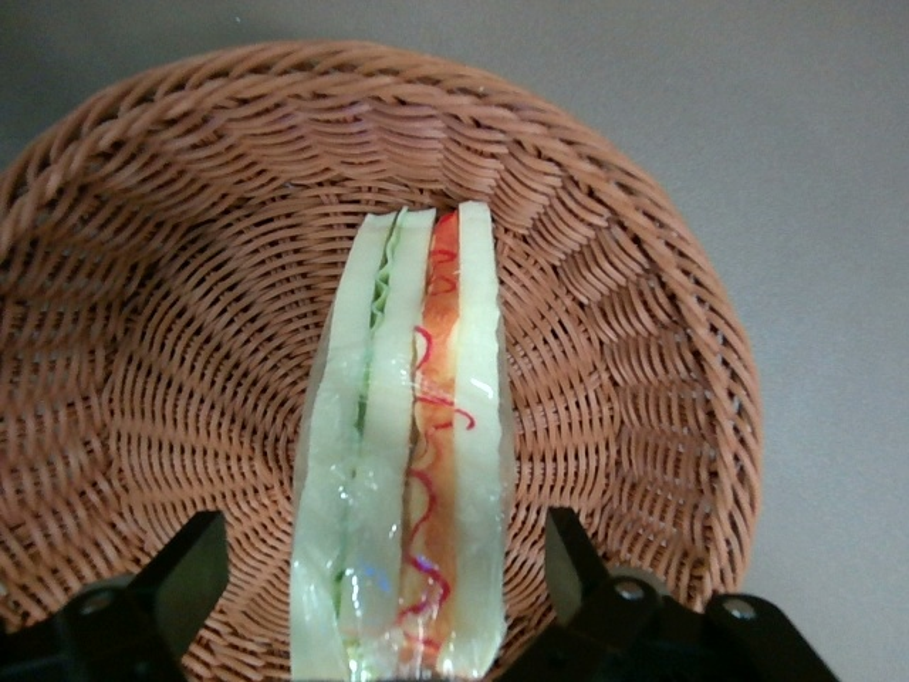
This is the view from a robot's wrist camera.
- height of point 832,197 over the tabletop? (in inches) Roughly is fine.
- approx. 0 inches
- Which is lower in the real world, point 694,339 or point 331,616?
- point 694,339
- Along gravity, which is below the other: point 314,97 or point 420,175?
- point 420,175
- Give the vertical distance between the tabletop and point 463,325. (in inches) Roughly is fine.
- approx. 3 inches
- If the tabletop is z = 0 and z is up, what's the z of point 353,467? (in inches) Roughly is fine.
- approx. 4 inches
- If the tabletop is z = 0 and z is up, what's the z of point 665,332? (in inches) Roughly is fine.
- approx. 2 inches
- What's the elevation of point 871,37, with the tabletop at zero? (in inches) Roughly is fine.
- approx. 0 inches
